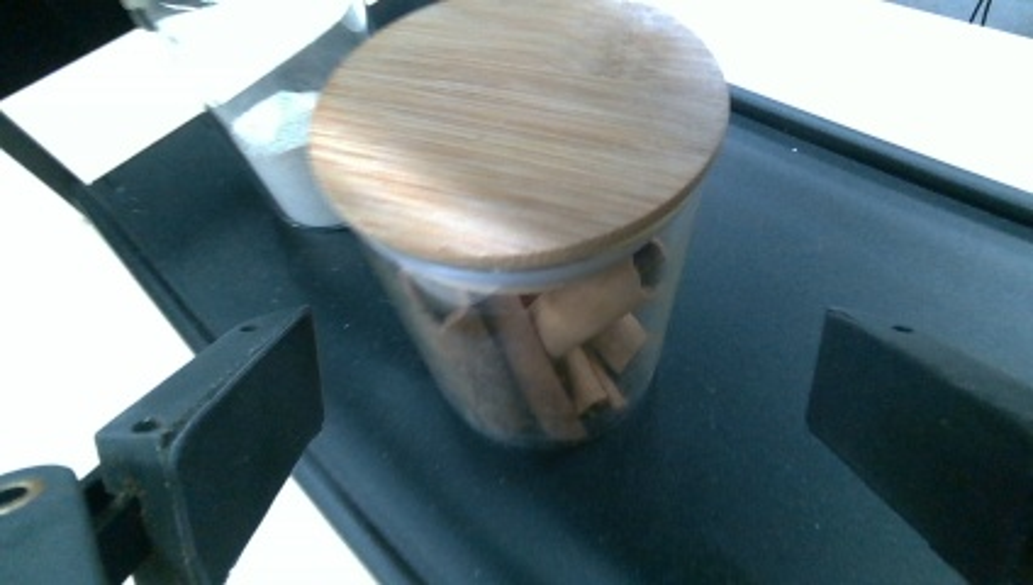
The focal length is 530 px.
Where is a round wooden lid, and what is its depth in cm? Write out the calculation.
Pixel: (522, 118)
Edge pixels: (313, 135), (722, 135)
Size in pixels = 722 - 313 = 409 px
Real size ≈ 6.3 cm
Depth = focal length · real size / size in pixels = 530 · 6.3 / 409 = 8.2 cm
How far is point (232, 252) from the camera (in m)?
0.191
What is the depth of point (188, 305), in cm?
17.9
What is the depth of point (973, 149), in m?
0.193
